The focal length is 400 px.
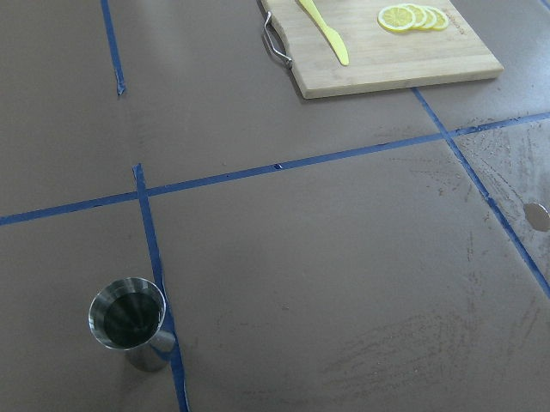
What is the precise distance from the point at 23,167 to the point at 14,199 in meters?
0.041

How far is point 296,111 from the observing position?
530 mm

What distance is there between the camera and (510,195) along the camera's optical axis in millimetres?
505

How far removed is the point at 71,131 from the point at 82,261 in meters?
0.168

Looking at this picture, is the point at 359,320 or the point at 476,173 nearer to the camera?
the point at 359,320

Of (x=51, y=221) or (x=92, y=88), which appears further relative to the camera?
(x=92, y=88)

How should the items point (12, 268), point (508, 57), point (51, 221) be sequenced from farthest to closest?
point (508, 57) → point (51, 221) → point (12, 268)

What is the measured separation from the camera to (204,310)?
38.1 cm

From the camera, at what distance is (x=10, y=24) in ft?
1.777

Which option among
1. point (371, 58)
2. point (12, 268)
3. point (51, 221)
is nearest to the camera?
point (12, 268)

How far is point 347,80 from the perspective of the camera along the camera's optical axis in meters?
0.550

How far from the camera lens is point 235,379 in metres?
0.353

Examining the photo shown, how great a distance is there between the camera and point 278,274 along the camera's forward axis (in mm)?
409

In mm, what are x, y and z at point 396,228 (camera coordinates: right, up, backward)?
(138, -23, -456)

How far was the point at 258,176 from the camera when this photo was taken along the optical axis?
0.468m

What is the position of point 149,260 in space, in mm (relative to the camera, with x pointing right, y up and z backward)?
(-125, -52, -398)

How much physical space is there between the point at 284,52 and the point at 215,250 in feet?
1.070

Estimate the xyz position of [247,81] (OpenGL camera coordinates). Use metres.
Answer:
(-0.039, 0.173, -0.546)

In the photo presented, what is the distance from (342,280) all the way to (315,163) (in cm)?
15.1

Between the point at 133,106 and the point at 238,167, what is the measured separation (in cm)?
15.6

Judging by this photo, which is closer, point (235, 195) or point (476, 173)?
point (235, 195)

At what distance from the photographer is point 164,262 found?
15.75 inches

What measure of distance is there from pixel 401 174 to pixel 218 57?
0.299 metres
